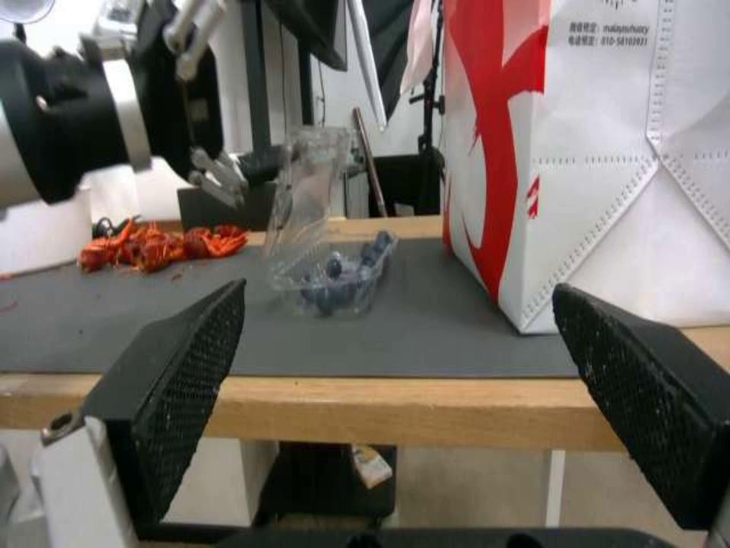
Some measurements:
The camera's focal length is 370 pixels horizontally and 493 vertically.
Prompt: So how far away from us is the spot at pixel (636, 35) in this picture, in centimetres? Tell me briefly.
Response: Depth: 24.2 cm.

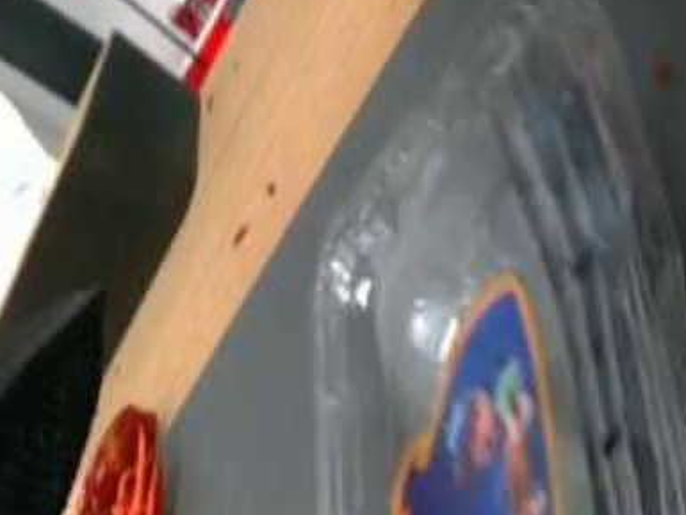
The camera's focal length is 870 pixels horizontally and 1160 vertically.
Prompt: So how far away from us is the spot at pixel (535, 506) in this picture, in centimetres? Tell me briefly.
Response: Depth: 18.0 cm.

